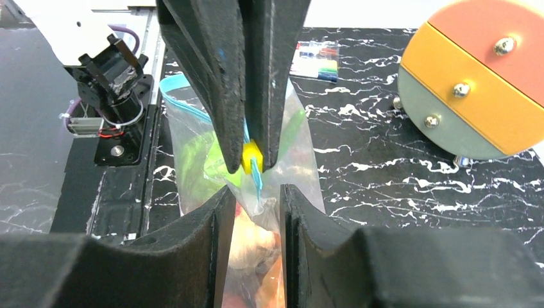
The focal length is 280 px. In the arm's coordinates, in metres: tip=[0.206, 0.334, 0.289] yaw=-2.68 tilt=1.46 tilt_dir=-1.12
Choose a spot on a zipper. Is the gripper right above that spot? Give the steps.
Zipper: pixel (256, 181)
Going straight down, the gripper lands at: (256, 188)
Gap right in the picture: about -0.001 m
Gap up in the picture: about -0.012 m (measured in the arm's xy plane; from this camera angle, the point appears above the landing spot)
Picture right, in the arm's axes = (cos(yaw), sin(yaw)) = (cos(-2.68), sin(-2.68)) = (-0.895, -0.445)
Picture up, in the arm's axes = (-sin(yaw), cos(yaw)) = (0.445, -0.895)
Move = gap right * picture right + gap up * picture up = -0.001 * (-0.895, -0.445) + (-0.012) * (0.445, -0.895) = (-0.004, 0.011) m
Goal = tip + move = (0.206, 0.334) + (-0.004, 0.011) = (0.202, 0.345) m
Length of the move = sqrt((-0.004)^2 + 0.011^2) = 0.012 m
Lined up (within 0.02 m)? 0.012 < 0.02, so yes
